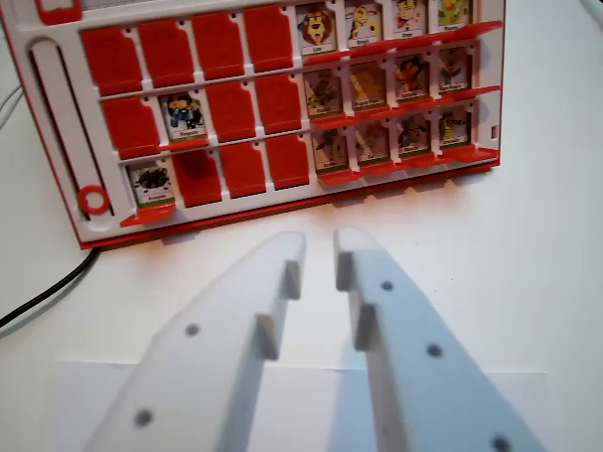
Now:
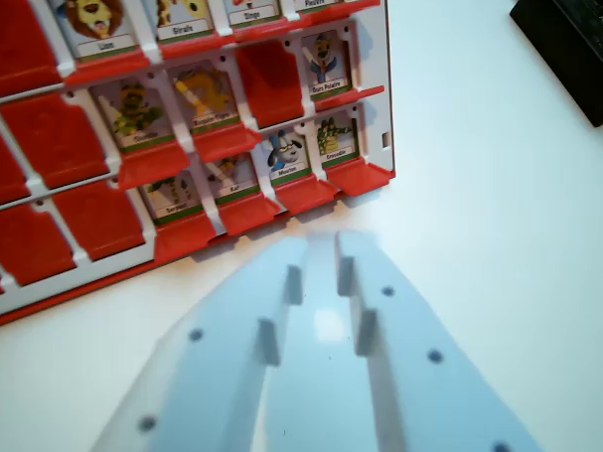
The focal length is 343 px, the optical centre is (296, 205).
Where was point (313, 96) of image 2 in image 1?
[440, 93]
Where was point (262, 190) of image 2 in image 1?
[392, 158]
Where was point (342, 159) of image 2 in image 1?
[455, 145]
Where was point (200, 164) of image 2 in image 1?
[353, 132]
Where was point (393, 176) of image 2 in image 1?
[497, 163]
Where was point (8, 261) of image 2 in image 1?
[229, 179]
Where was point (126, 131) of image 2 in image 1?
[313, 105]
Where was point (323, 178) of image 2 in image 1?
[439, 153]
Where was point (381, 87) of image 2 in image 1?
[495, 87]
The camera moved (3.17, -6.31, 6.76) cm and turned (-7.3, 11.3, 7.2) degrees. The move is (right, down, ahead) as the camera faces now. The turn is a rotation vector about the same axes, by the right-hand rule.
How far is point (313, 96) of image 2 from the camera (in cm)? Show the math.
Match in image 1: (440, 93)
Lens distortion: small
Without the rotation = (440, 93) rotated by (7.3, -11.3, -7.2) degrees = (354, 37)
Disparity in y = 37 - 96 = -59 px
Pixels from centre = 37 - 205 = -168 px
Depth = (focal length * move down - pixels from centre * move ahead) / disparity = (343 * (-6.31) - (-168) * 6.76) / (-59) = (-2164.33 - (-1135.68)) / (-59) = -1028.65 / (-59) = 17.4 cm
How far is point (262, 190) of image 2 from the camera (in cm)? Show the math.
Match in image 1: (392, 158)
Lens distortion: small
Without the rotation = (392, 158) rotated by (7.3, -11.3, -7.2) degrees = (314, 107)
Disparity in y = 107 - 190 = -83 px
Pixels from centre = 107 - 205 = -98 px
Depth = (focal length * move down - pixels from centre * move ahead) / disparity = (343 * (-6.31) - (-98) * 6.76) / (-83) = (-2164.33 - (-662.48)) / (-83) = -1501.85 / (-83) = 18.1 cm
